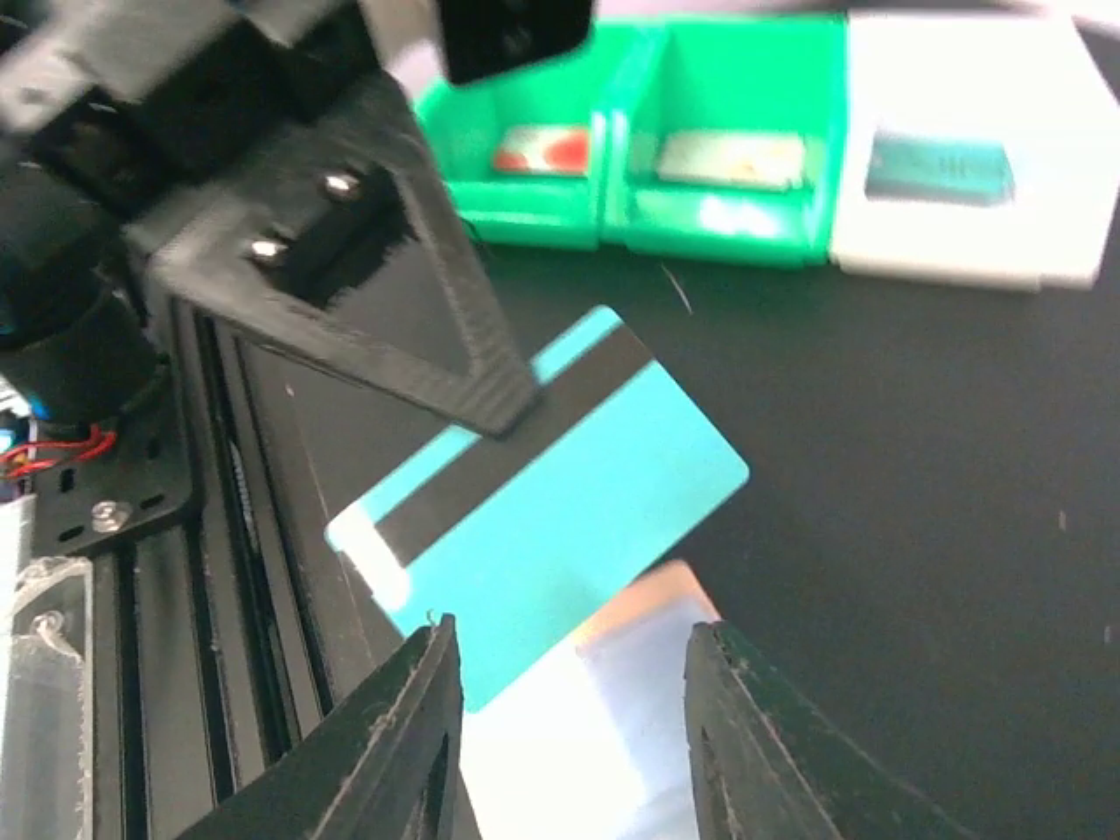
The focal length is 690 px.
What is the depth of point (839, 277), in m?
0.379
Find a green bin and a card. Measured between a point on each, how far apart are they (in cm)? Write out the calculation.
Green bin: pixel (760, 74), depth ~ 45.0 cm
Card: pixel (518, 532), depth ~ 15.6 cm
Gap across the image ~ 29.3 cm
Depth gap = 45.0 - 15.6 = 29.4 cm
Distance = sqrt(gap across the image**2 + depth gap**2) = sqrt(29.3**2 + 29.4**2) = 41.5 cm
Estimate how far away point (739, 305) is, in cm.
37.2
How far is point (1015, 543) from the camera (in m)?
0.263
